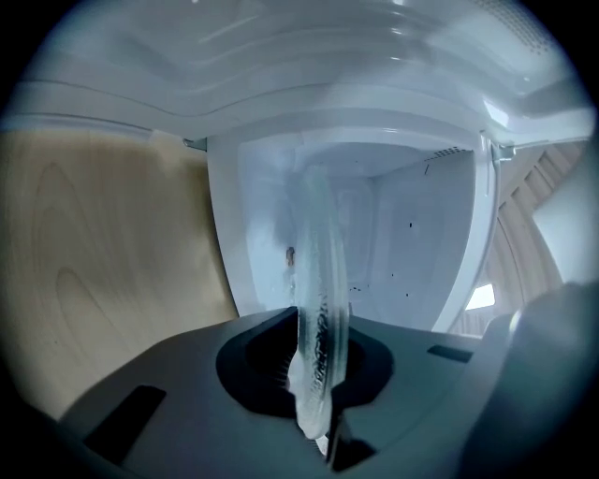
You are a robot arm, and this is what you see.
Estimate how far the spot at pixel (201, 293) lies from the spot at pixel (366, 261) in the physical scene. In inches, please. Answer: around 14in
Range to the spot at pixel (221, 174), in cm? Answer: around 10cm
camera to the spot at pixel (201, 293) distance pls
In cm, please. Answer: around 12cm
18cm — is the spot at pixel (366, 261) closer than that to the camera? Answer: no
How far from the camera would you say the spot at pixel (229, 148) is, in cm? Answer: around 9cm
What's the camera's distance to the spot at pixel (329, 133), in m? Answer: around 0.08m
